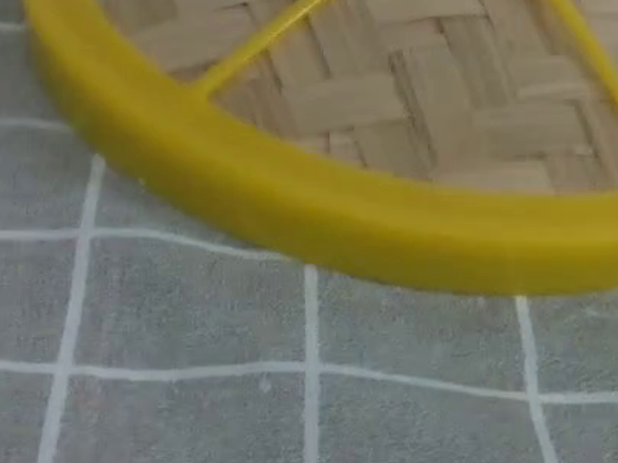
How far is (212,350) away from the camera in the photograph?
292 mm

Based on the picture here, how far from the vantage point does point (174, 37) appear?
1.112ft

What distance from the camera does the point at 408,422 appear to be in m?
0.281

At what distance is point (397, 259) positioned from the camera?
0.308 metres

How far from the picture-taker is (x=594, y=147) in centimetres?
32.6

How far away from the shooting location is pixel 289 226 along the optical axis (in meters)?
0.311

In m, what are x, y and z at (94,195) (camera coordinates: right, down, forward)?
(-0.047, -0.008, 0.325)

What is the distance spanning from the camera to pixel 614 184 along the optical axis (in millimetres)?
321

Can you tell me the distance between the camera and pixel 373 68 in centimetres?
33.2

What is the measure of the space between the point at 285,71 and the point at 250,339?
6.9 centimetres

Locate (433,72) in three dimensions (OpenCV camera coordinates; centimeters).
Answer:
(2.9, -3.8, 33.3)

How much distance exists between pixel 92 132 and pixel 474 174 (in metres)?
0.087

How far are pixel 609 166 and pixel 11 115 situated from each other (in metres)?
0.139

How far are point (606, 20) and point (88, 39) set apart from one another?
12.7 centimetres

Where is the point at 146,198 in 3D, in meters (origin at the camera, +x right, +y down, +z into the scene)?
(-0.036, -0.007, 0.326)

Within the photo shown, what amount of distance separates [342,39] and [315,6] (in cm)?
1.2

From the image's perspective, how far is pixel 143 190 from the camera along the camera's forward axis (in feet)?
1.076
